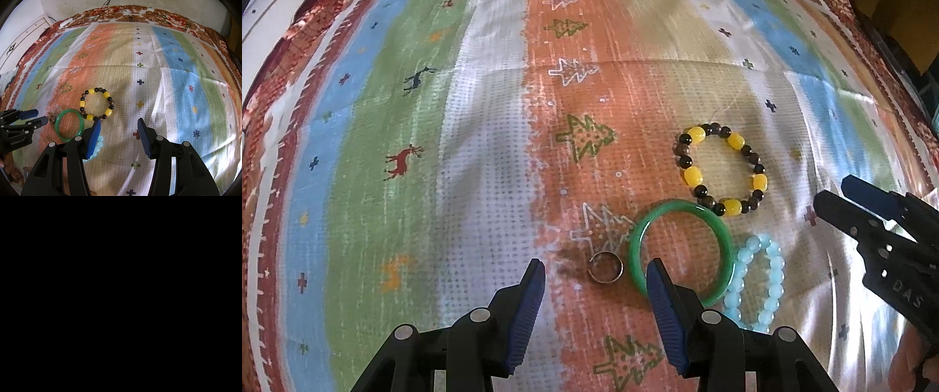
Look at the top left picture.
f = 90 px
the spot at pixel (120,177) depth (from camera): 4.6in.
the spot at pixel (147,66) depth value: 9.0in.
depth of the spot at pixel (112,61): 9.7in.
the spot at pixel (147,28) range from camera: 14.7in.
